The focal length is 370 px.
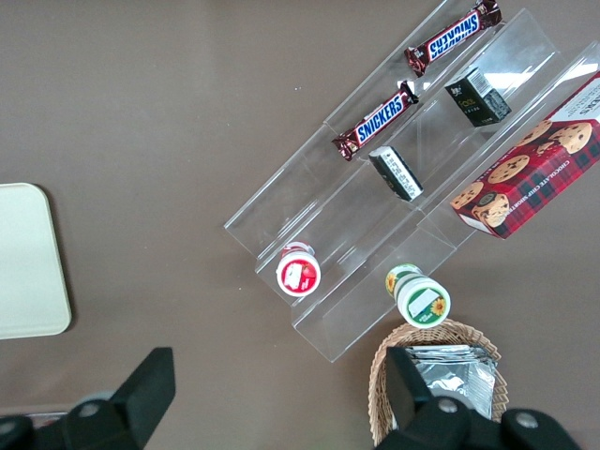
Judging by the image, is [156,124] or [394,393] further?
[156,124]

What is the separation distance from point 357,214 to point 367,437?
0.404 meters

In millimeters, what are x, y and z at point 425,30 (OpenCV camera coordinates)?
(180, -290, 565)

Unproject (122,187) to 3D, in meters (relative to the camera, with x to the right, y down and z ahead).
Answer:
(-0.290, -0.054, 0.591)

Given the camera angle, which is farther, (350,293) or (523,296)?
(523,296)

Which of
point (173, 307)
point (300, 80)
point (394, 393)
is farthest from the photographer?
point (173, 307)

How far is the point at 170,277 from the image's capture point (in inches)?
24.30

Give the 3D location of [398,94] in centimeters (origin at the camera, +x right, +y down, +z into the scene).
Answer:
(12.5, -17.2, 50.1)

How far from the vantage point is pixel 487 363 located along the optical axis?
1.913ft

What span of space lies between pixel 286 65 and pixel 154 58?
0.651 ft

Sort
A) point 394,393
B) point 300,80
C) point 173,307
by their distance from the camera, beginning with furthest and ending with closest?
1. point 173,307
2. point 300,80
3. point 394,393

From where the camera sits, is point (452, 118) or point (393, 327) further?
point (393, 327)

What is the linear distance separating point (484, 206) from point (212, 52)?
0.442 metres

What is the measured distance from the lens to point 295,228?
602mm

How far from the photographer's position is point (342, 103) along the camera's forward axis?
57.9cm

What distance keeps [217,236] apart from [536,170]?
17.68 inches

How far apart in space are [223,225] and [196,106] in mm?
190

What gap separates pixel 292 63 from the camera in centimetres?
56.9

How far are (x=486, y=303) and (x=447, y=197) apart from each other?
0.873 feet

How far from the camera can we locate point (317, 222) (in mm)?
607

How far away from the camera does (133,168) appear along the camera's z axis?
58.7 cm

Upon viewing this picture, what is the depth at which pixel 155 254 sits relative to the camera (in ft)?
2.003

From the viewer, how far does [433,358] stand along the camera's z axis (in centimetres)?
58.6
